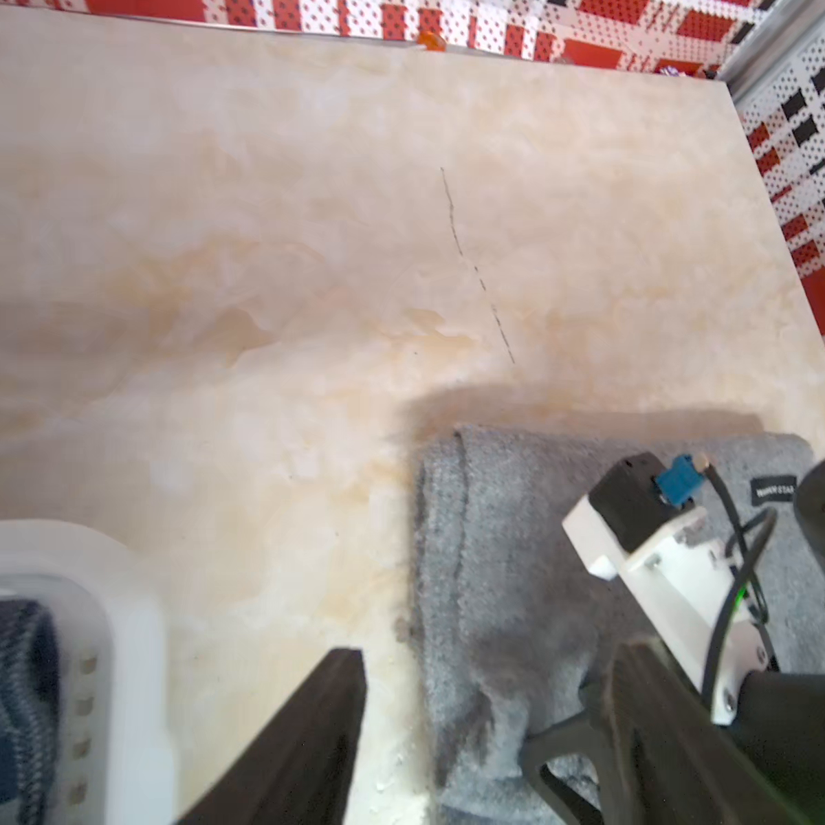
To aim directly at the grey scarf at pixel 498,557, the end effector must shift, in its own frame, down.
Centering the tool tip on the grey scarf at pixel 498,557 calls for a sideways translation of 0.4 inches right.
